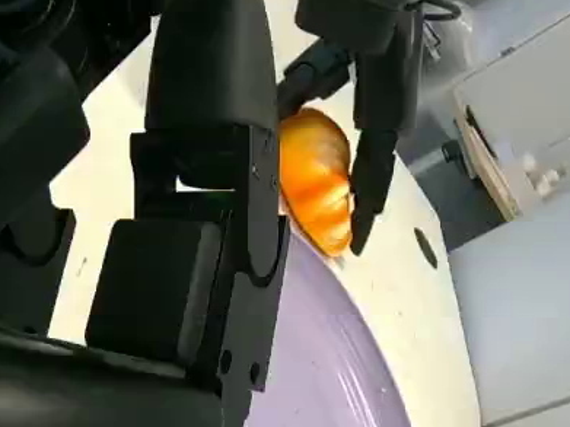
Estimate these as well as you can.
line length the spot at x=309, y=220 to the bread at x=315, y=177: 32 millimetres.
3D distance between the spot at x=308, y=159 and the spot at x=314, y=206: 33 millimetres.
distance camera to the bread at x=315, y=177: 412 millimetres.
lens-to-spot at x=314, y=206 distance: 415 millimetres.
